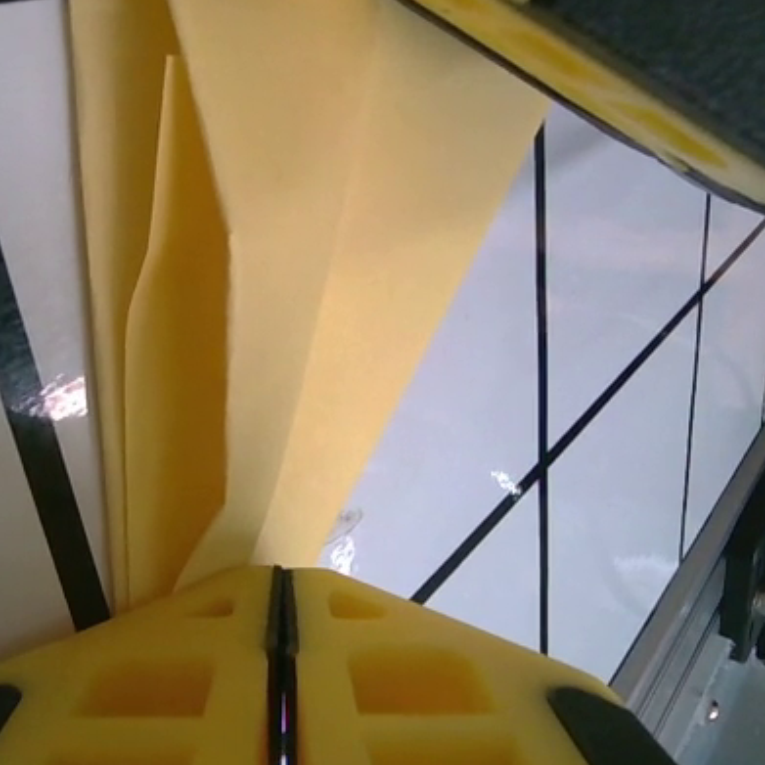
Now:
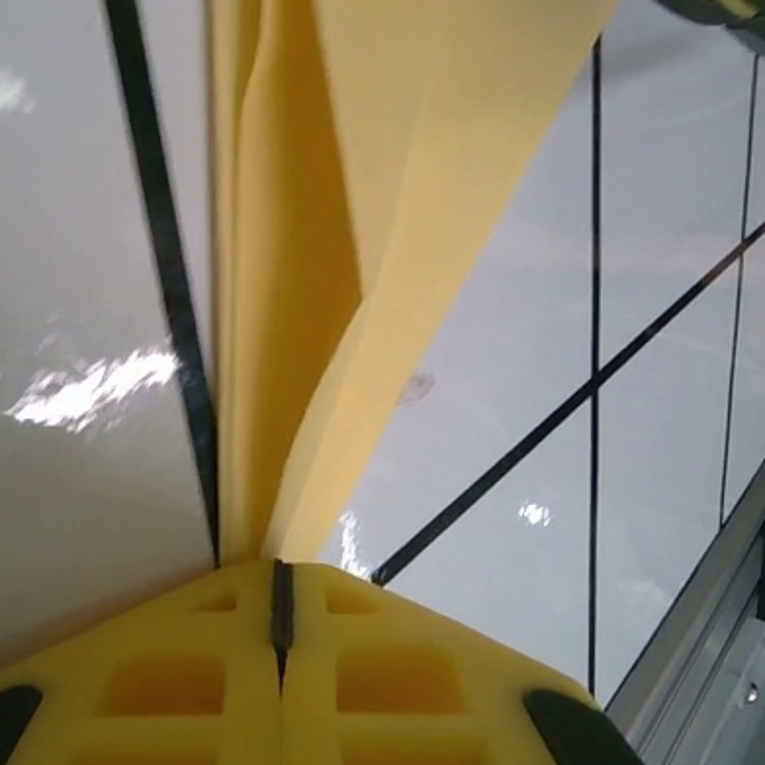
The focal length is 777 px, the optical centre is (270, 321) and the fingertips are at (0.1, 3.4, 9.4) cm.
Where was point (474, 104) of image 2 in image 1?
[398, 230]
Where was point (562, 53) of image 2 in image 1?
[497, 156]
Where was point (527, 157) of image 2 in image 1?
[464, 267]
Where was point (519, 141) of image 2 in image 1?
[454, 254]
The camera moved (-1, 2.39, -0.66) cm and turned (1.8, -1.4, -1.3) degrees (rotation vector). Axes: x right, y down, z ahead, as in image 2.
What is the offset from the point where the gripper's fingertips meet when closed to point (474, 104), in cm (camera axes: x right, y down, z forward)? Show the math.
Match in image 1: (398, 230)
Lens distortion: small
Without the rotation = (398, 230) rotated by (-1.8, 1.4, 1.3) degrees = (419, 257)
Shift in y = 257 - 104 = 153 px
Pixels from centre = 257 - 321 = -64 px
Depth = (focal length × move down - pixels from centre × move ahead) / shift = (777 × 2.39 - (-64) × (-0.66)) / 153 = (1857.03 - 42.24) / 153 = 1814.79 / 153 = 11.9 cm
Right of the camera = (x - centre x) × depth / focal length = (474 - 270) × 11.9 / 777 = 3.1 cm
Down from the camera = (y - centre y) × depth / focal length = (104 - 321) × 11.9 / 777 = -3.3 cm
From the fingertips = (right, down, depth) - fingertips = (3.1, -3.3, 11.9) - (0.1, 3.4, 9.4) = (3.0, -6.7, 2.5) cm
If I closed now, would that point be between the fingertips? no
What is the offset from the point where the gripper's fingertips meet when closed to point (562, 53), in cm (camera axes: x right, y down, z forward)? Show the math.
Match in image 1: (497, 156)
Lens distortion: small
Without the rotation = (497, 156) rotated by (-1.8, 1.4, 1.3) degrees = (520, 186)
Shift in y = 186 - 53 = 133 px
Pixels from centre = 186 - 321 = -135 px
Depth = (focal length × move down - pixels from centre × move ahead) / shift = (777 × 2.39 - (-135) × (-0.66)) / 133 = (1857.03 - 89.1) / 133 = 1767.93 / 133 = 13.3 cm
Right of the camera = (x - centre x) × depth / focal length = (562 - 270) × 13.3 / 777 = 5.0 cm
Down from the camera = (y - centre y) × depth / focal length = (53 - 321) × 13.3 / 777 = -4.6 cm
From the fingertips = (right, down, depth) - fingertips = (5.0, -4.6, 13.3) - (0.1, 3.4, 9.4) = (4.9, -8.0, 3.9) cm
If I closed now, would that point be between the fingertips? no
